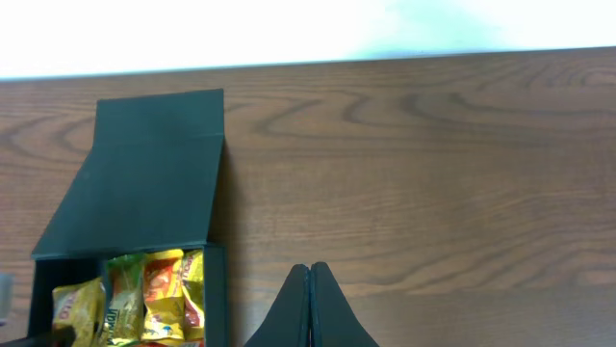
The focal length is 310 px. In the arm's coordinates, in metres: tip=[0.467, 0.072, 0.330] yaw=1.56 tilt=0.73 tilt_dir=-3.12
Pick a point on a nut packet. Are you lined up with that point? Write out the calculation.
Nut packet: pixel (164, 297)
Spot straight below the gripper: (313, 271)
Gap right in the image ≈ -0.178 m
Gap up in the image ≈ -0.031 m
Image right, in the arm's axes = (cos(yaw), sin(yaw)) = (cos(1.56), sin(1.56)) = (0.011, 1.000)
Image up, in the arm's axes = (-sin(yaw), cos(yaw)) = (-1.000, 0.011)
Move = gap right × image right + gap up × image up = -0.178 × (0.011, 1.000) + (-0.031) × (-1.000, 0.011) = (0.029, -0.178) m
New position = tip + move = (0.467, 0.072) + (0.029, -0.178) = (0.496, -0.106) m
Distance to move = √(0.029² + (-0.178)²) = 0.180 m
Lined up (within 0.02 m)? 0.180 ≥ 0.02, so no
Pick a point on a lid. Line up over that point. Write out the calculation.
Lid: pixel (136, 207)
Spot straight below the gripper: (313, 271)
Gap right in the image ≈ -0.220 m
Gap up in the image ≈ 0.075 m
Image right, in the arm's axes = (cos(yaw), sin(yaw)) = (cos(1.56), sin(1.56)) = (0.011, 1.000)
Image up, in the arm's axes = (-sin(yaw), cos(yaw)) = (-1.000, 0.011)
Move = gap right × image right + gap up × image up = -0.220 × (0.011, 1.000) + 0.075 × (-1.000, 0.011) = (-0.077, -0.219) m
New position = tip + move = (0.467, 0.072) + (-0.077, -0.219) = (0.390, -0.147) m
Distance to move = √((-0.077)² + (-0.219)²) = 0.232 m
Lined up already (within 0.02 m)? 0.232 ≥ 0.02, so no
